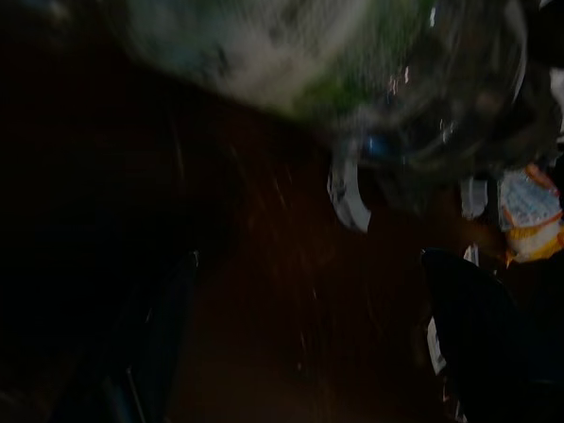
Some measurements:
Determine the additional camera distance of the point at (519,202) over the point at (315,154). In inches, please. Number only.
7.8
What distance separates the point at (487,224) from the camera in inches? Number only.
13.0
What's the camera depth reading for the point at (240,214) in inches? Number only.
5.0
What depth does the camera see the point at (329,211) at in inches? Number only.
6.3
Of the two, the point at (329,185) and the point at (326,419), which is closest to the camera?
point at (329,185)
